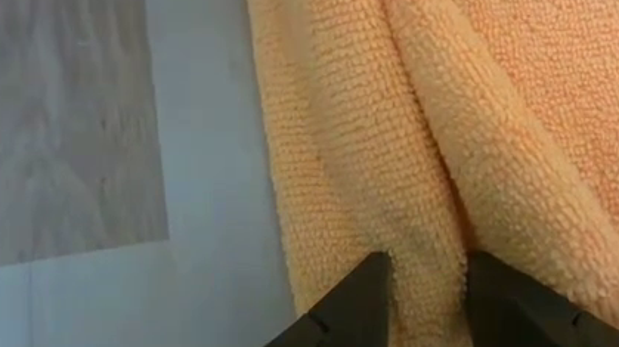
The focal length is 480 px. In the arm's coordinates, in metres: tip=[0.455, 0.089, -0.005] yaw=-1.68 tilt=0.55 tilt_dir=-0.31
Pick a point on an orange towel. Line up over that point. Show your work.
Orange towel: pixel (554, 86)
Where the gripper would land: (426, 268)
Error right in the picture ≈ 0.033 m
Error up in the picture ≈ 0.046 m
Picture right, in the arm's axes = (cos(yaw), sin(yaw)) = (cos(-1.68), sin(-1.68)) = (-0.109, -0.994)
Picture up, in the arm's axes = (-sin(yaw), cos(yaw)) = (0.994, -0.109)
Move = error right * picture right + error up * picture up = 0.033 * (-0.109, -0.994) + 0.046 * (0.994, -0.109) = (0.042, -0.038) m
Target = tip + move = (0.455, 0.089) + (0.042, -0.038) = (0.497, 0.051) m
Length of the move = sqrt(0.042^2 + (-0.038)^2) = 0.057 m
Lined up to begin with (within 0.02 m)? 0.057 >= 0.02, so no
